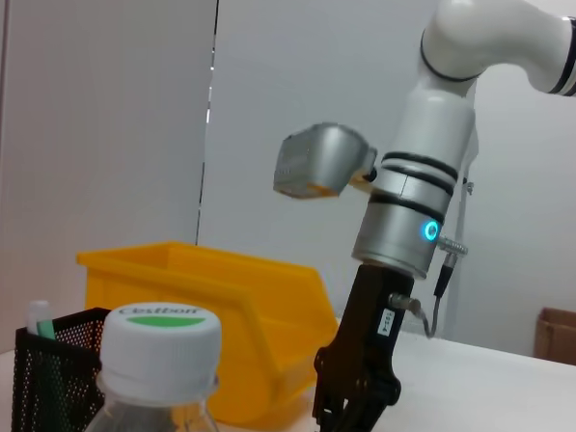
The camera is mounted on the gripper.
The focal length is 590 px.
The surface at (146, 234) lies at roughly 0.807 metres from the camera.
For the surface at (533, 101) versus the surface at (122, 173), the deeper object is the surface at (533, 101).
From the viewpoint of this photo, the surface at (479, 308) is 2.283 metres away.
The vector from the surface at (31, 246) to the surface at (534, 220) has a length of 1.979 metres.
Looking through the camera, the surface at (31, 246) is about 0.619 metres away.
